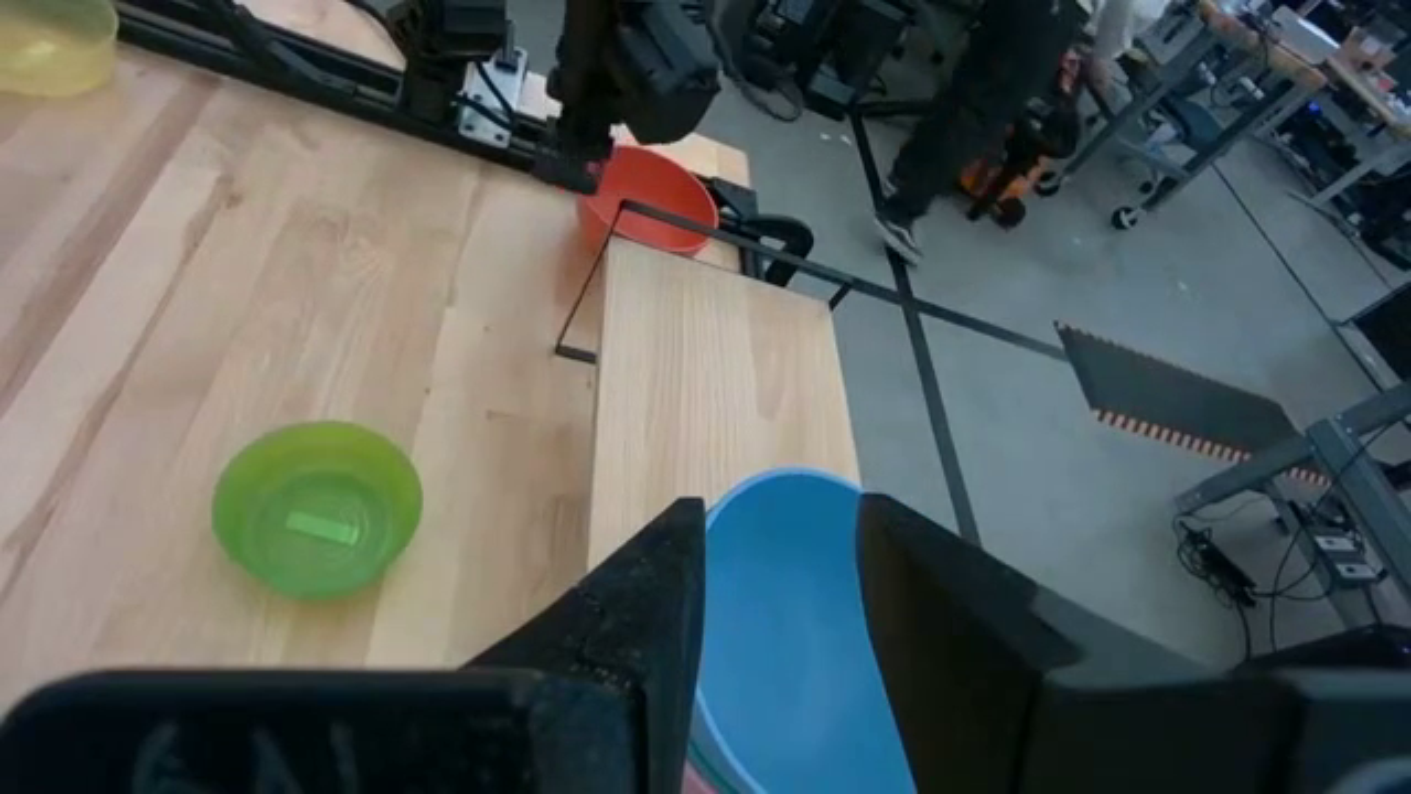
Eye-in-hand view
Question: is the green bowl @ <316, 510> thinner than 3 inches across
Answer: No.

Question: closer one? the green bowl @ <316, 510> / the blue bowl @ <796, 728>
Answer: The blue bowl.

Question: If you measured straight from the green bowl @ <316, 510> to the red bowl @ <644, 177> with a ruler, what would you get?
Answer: Approx. 18.0 inches.

